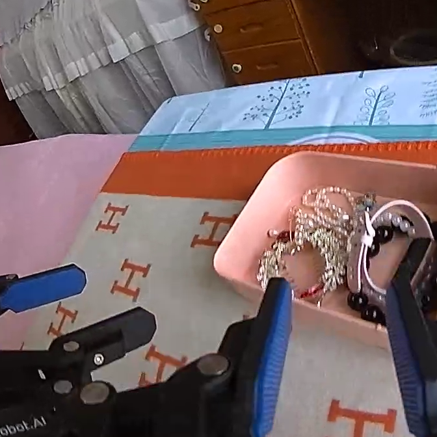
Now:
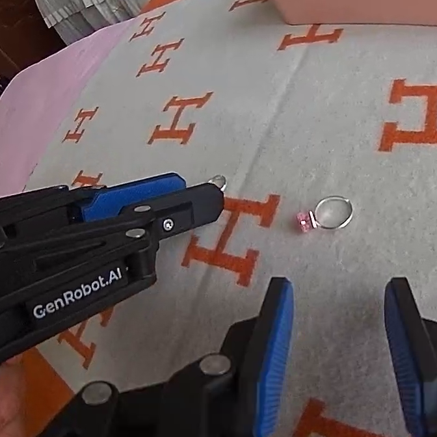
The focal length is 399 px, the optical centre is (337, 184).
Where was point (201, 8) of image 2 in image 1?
[163, 226]
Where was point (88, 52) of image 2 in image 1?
[46, 167]
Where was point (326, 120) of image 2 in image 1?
[283, 424]
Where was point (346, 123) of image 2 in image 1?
[298, 431]
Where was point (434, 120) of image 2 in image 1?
out of view
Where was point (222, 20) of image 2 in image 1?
[185, 259]
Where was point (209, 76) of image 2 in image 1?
[182, 336]
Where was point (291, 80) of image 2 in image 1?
hidden
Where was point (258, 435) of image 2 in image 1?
on the gripper
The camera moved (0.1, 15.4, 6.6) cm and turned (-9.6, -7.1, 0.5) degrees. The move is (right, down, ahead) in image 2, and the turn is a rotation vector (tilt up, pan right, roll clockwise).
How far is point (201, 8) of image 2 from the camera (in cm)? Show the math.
Match in image 1: (163, 226)
Lens distortion: too large to triangulate
Estimated depth ≈ 35.5 cm
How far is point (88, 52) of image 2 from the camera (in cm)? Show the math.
Match in image 1: (46, 167)
Lens distortion: too large to triangulate
Estimated depth ≈ 88.1 cm
